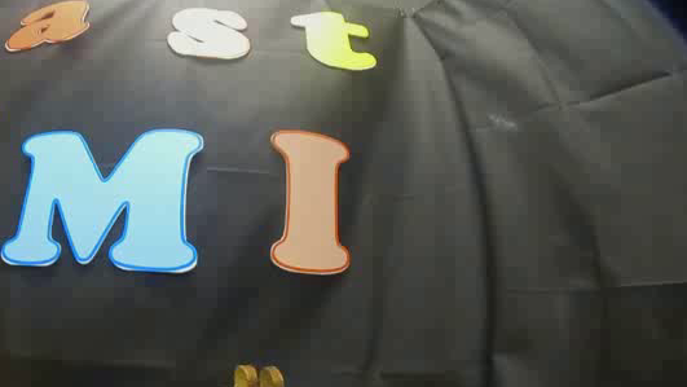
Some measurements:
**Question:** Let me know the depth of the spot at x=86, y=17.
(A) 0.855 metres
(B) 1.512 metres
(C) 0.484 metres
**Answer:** (A) 0.855 metres

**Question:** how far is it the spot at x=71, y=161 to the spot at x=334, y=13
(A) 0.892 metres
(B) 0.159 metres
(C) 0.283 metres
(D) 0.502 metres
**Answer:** (A) 0.892 metres

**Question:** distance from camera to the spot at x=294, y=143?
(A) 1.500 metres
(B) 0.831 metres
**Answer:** (B) 0.831 metres

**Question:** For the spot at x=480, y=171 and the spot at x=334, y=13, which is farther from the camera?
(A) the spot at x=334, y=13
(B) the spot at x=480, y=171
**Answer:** (A) the spot at x=334, y=13

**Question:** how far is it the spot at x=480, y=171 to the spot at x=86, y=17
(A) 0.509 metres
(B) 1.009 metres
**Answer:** (B) 1.009 metres

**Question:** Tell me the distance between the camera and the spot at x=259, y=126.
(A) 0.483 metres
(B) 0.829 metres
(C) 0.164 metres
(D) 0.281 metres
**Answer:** (B) 0.829 metres

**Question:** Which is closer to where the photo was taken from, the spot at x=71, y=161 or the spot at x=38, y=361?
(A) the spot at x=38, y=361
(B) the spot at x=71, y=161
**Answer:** (A) the spot at x=38, y=361

